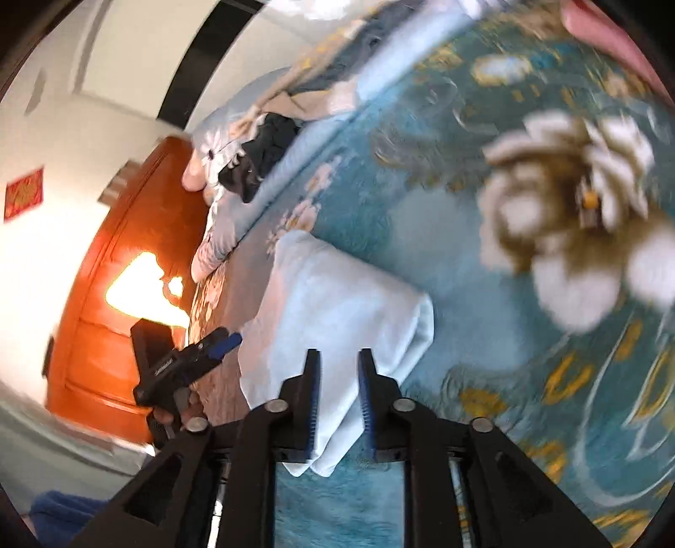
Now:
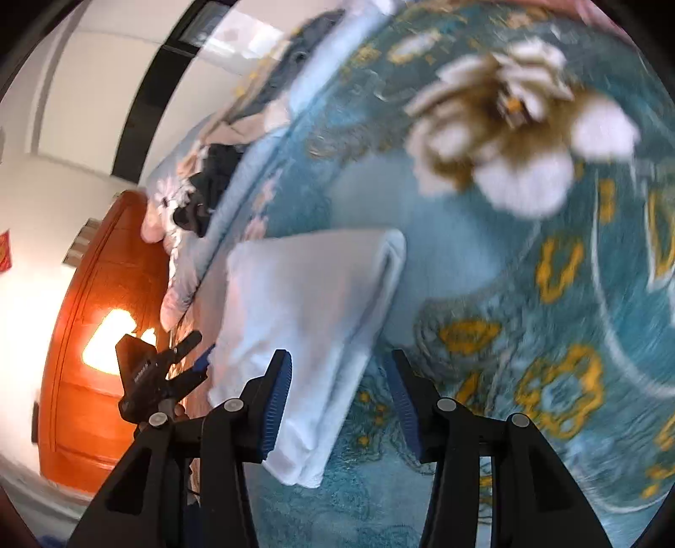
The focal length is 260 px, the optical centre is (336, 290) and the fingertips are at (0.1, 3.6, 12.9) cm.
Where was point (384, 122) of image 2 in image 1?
[460, 155]
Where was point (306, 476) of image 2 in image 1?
[320, 466]
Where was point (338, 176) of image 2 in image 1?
[402, 198]
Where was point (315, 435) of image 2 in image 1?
[335, 434]
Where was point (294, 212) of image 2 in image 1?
[350, 215]
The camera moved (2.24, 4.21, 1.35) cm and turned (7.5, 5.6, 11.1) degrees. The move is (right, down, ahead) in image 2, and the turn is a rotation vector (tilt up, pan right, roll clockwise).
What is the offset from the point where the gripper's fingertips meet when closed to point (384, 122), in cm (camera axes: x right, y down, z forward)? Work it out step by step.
Same point in image 1: (460, 155)
Lens distortion: noticeable, but triangulation still works here
Corrected for the turn = (460, 155) rotated by (-7.5, -5.6, -11.1) degrees = (402, 183)
Shift in y = 183 - 122 = 61 px
Pixels from centre = 183 - 290 = -107 px
Depth = (focal length × move down - pixels from centre × move ahead) / shift = (260 × 4.21 - (-107) × 1.35) / 61 = (1094.6 - (-144.45)) / 61 = 1239.05 / 61 = 20.3 cm
Right of the camera ≈ 4.4 cm
Down from the camera ≈ -15.8 cm
From the fingertips = (right, down, depth) - fingertips = (4.4, -15.8, 20.3) - (0.1, 3.6, 12.9) = (4.3, -19.4, 7.4) cm
Between the fingers? no
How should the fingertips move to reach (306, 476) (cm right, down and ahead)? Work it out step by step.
Same point in image 1: (320, 466)
Lens distortion: too large to triangulate
Depth ≈ 14.0 cm
Right of the camera ≈ -2.0 cm
Down from the camera ≈ 12.4 cm
From the fingertips = (right, down, depth) - fingertips = (-2.0, 12.4, 14.0) - (0.1, 3.6, 12.9) = (-2.1, 8.8, 1.1) cm
Between the fingers? no
